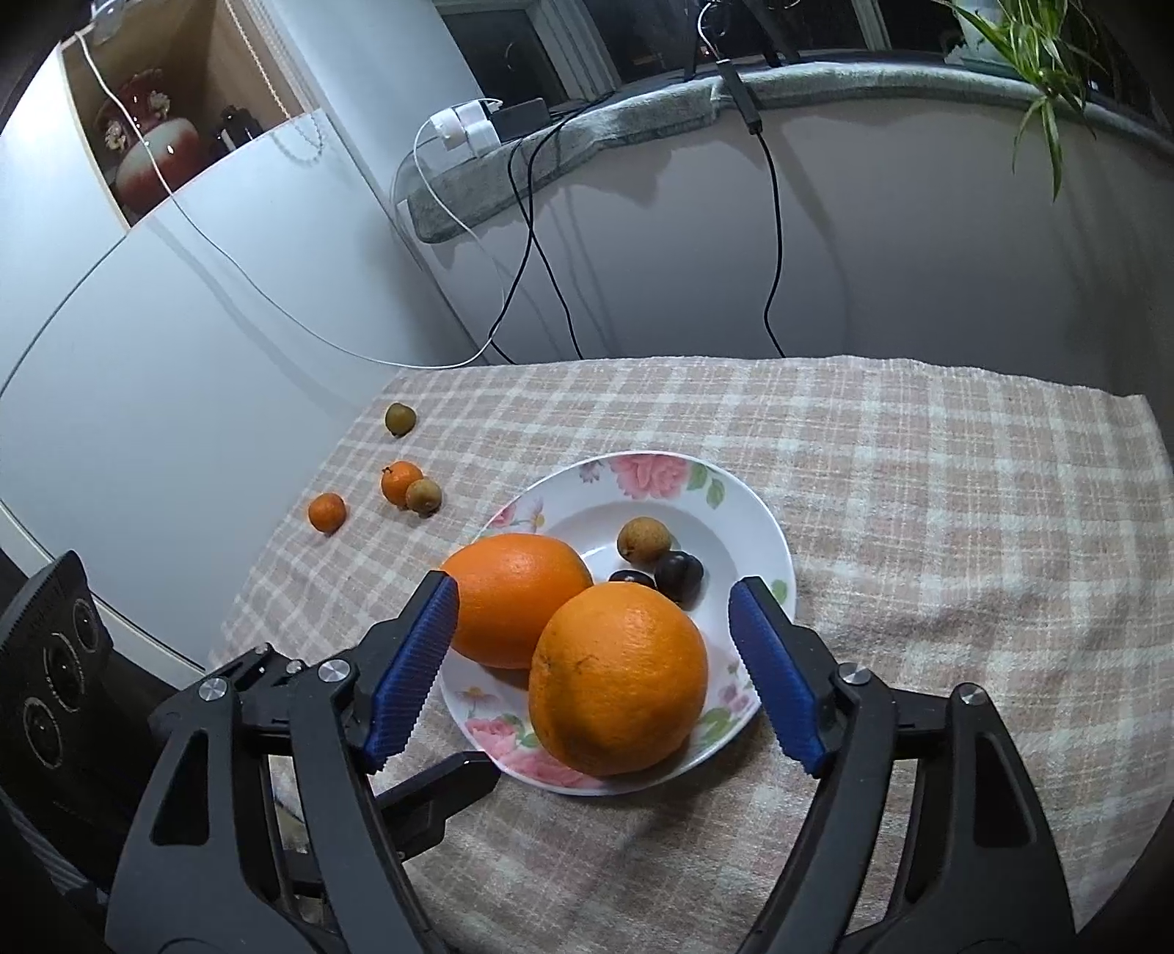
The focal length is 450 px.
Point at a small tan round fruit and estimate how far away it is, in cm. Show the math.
Position in the image: (646, 538)
Edges: (623, 558), (662, 523)
Size in the image = √((662 − 623)² + (558 − 523)²) = 52 px
Real size ≈ 2.6 cm
Depth = focal length × real size / size in the image = 450 × 2.6 / 52 = 22.5 cm
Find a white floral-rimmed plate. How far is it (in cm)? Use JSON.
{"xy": [715, 518], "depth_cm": 21.5}
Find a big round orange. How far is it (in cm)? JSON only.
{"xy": [621, 671], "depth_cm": 12.5}
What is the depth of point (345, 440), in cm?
49.6
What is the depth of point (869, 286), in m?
0.347
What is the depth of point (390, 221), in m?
0.528
